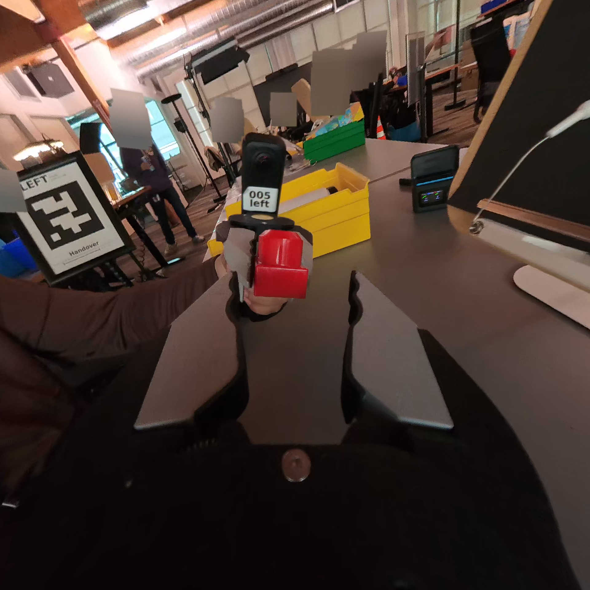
I'm trying to figure out if point 521,256 or point 474,189 is closer to the camera. Which? Point 521,256, I think.
Looking at this photo, what's the depth of point 271,14 in cm? About 482.4 cm from the camera.
does the camera sit more than 180 cm from point 94,39
(yes/no) Yes
Determine the additional camera distance of point 401,142 over point 524,329. Measure in cm. Looks like 70.5 cm.
I want to know how far point 555,248 is from the camera. Measure in cm. Looks like 16.6 cm.
How far is point 555,248 to point 524,329 in cm? Straight line: 9.6 cm.
